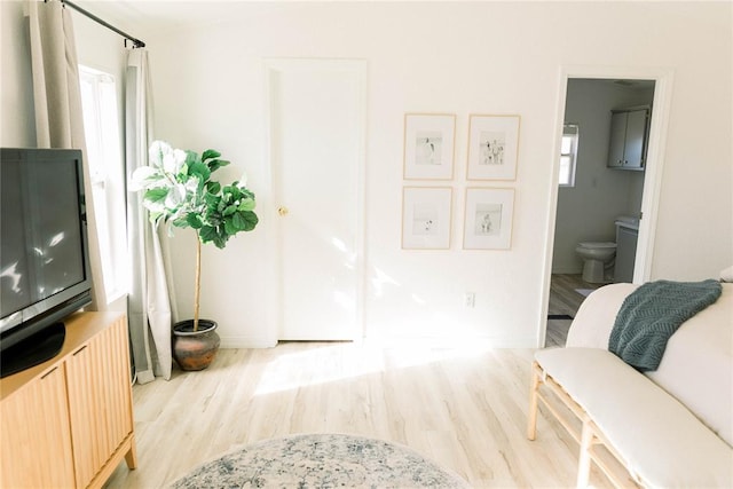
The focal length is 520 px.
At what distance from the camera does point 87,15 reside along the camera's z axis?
8.51 feet

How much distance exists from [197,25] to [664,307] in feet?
10.8

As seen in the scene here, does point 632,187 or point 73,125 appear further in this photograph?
point 632,187

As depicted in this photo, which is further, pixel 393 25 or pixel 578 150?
pixel 578 150

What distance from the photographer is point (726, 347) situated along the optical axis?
2012 millimetres

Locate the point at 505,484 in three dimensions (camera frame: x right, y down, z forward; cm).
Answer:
(63, 109, 235)

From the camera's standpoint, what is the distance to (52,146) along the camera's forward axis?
7.55 feet

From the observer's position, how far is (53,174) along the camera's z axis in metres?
2.02

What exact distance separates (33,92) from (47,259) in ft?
2.55

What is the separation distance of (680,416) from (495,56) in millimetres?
2623

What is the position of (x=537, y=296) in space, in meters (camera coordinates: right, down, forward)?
(1.31, 0.40, 3.97)

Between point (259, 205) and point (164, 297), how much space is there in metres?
0.91

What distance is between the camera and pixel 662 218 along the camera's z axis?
154 inches

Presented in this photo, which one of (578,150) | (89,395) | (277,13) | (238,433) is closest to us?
(89,395)

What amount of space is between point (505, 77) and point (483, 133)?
41 centimetres

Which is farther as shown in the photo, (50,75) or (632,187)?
(632,187)

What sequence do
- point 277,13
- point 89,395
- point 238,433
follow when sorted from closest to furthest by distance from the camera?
point 89,395 < point 238,433 < point 277,13

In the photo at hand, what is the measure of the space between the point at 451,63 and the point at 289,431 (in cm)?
263

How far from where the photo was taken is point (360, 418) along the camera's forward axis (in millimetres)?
2932

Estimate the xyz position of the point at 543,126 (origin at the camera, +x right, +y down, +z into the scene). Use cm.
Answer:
(128, -85, 373)

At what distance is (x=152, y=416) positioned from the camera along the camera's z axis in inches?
115

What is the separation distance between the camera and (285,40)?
11.7ft

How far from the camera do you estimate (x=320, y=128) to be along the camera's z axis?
3.75 m
